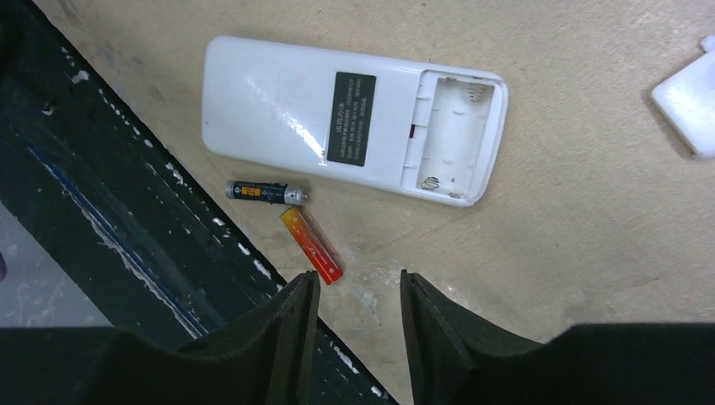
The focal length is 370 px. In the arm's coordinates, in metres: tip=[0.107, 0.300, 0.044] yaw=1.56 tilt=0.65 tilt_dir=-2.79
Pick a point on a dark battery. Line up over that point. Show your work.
Dark battery: at (276, 193)
Where the gripper would land: (378, 246)
Gap right in the picture ≈ -0.048 m
Gap up in the picture ≈ 0.026 m
Picture right, in the arm's axes = (cos(yaw), sin(yaw)) = (cos(1.56), sin(1.56)) = (0.011, 1.000)
Picture up, in the arm's axes = (-sin(yaw), cos(yaw)) = (-1.000, 0.011)
Move = gap right × picture right + gap up × picture up = -0.048 × (0.011, 1.000) + 0.026 × (-1.000, 0.011) = (-0.027, -0.048) m
New position = tip + move = (0.107, 0.300) + (-0.027, -0.048) = (0.080, 0.252) m
Distance to move = √((-0.027)² + (-0.048)²) = 0.055 m
Lined up before the move (within 0.02 m)? 0.055 ≥ 0.02, so no
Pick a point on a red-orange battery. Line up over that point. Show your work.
Red-orange battery: at (293, 221)
Where the gripper would land: (378, 246)
Gap right in the picture ≈ -0.040 m
Gap up in the picture ≈ 0.013 m
Picture right, in the arm's axes = (cos(yaw), sin(yaw)) = (cos(1.56), sin(1.56)) = (0.011, 1.000)
Picture up, in the arm's axes = (-sin(yaw), cos(yaw)) = (-1.000, 0.011)
Move = gap right × picture right + gap up × picture up = -0.040 × (0.011, 1.000) + 0.013 × (-1.000, 0.011) = (-0.013, -0.040) m
New position = tip + move = (0.107, 0.300) + (-0.013, -0.040) = (0.094, 0.260) m
Distance to move = √((-0.013)² + (-0.040)²) = 0.042 m
Lined up before the move (within 0.02 m)? 0.042 ≥ 0.02, so no
